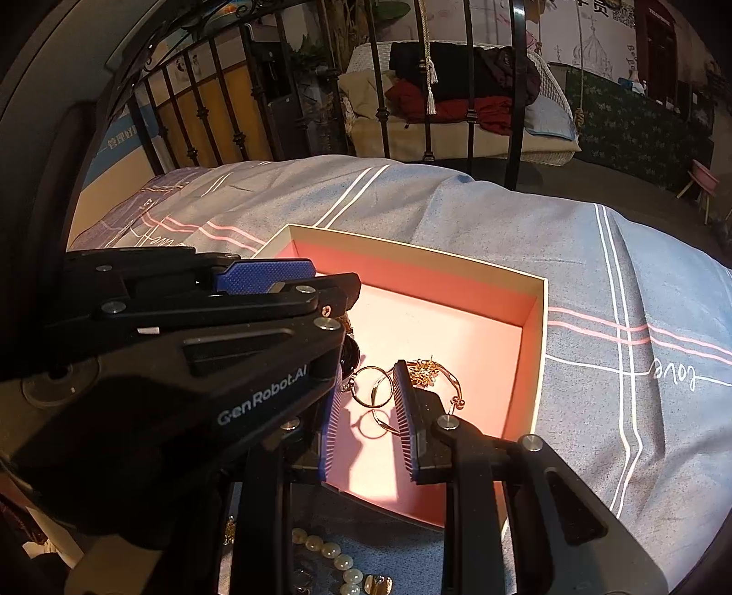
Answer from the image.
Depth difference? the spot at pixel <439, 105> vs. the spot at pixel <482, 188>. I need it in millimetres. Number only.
653

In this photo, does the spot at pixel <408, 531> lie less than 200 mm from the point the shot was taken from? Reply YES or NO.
YES

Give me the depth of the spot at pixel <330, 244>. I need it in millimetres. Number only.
213

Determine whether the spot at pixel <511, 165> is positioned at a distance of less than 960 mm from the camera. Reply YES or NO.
YES

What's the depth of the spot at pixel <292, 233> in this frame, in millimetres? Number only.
224

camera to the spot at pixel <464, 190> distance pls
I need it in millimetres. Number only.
300

